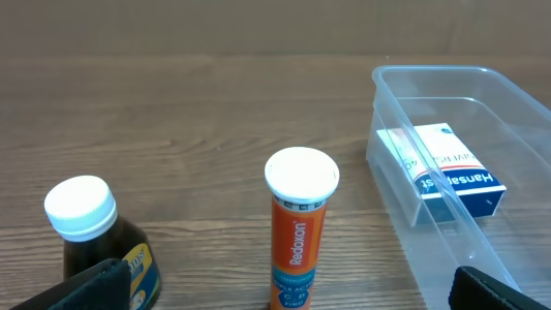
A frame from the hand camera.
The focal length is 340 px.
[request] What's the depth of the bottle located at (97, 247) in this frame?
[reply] roughly 18.0 centimeters
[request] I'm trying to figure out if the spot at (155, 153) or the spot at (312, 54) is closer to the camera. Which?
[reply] the spot at (155, 153)
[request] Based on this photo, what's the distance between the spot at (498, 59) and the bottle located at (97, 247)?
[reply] roughly 69.8 centimeters
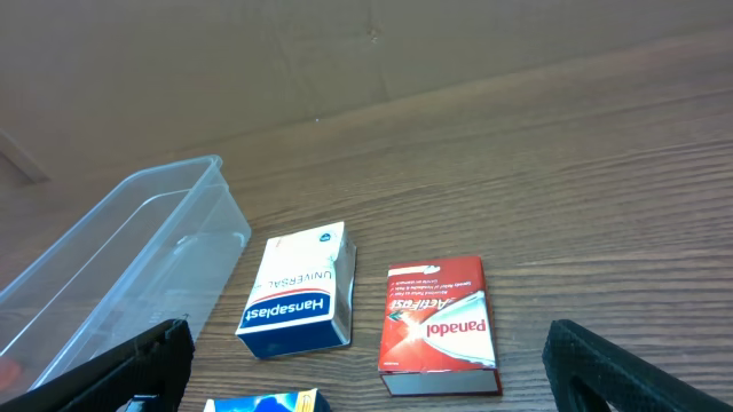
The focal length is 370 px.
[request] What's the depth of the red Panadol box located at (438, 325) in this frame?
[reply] roughly 23.2 centimeters
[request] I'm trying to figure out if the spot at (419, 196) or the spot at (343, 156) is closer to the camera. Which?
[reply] the spot at (419, 196)
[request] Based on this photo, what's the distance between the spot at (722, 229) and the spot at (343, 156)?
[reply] roughly 38.8 centimeters
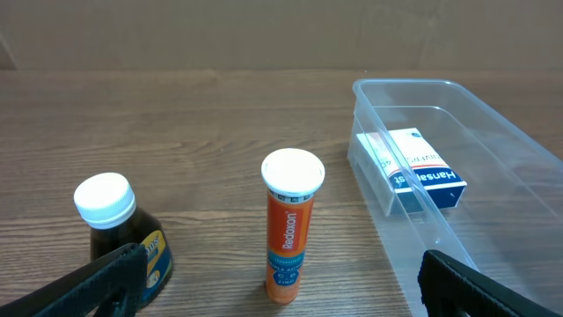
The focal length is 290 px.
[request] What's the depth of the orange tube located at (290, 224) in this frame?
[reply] roughly 15.4 centimeters
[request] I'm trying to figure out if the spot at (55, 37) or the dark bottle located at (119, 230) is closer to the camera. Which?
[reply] the dark bottle located at (119, 230)
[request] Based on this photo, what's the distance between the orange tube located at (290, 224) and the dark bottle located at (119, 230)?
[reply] roughly 10.9 centimeters
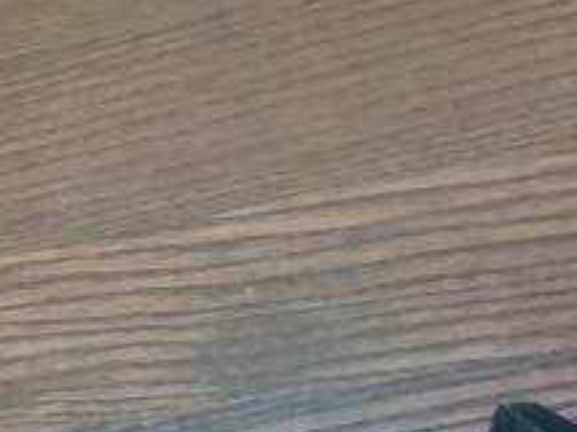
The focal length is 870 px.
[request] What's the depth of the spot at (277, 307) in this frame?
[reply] roughly 28.5 centimeters
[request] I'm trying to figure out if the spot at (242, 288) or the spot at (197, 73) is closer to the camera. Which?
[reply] the spot at (242, 288)
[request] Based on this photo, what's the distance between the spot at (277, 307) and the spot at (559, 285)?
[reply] roughly 8.1 centimeters
